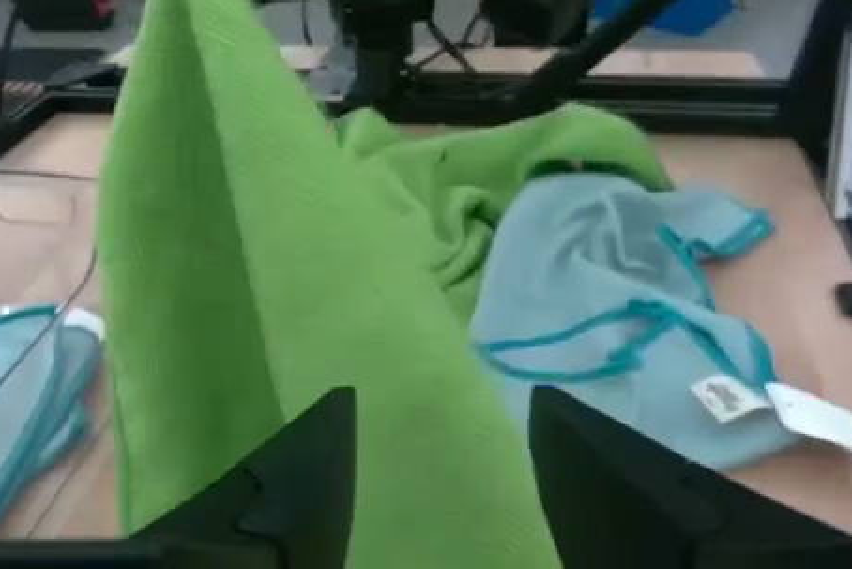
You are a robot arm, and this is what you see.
My fingers reach the white tag seen at (817, 419) once I move 19.6 cm to the right, 9.3 cm down and 15.9 cm forward.
Seen from the wrist camera, the light blue towel seen at (599, 323) is offset from the fingertips by 11.3 cm to the right.
The approach-axis offset between the TCP and the light blue towel seen at (599, 323) is 23.8 cm.
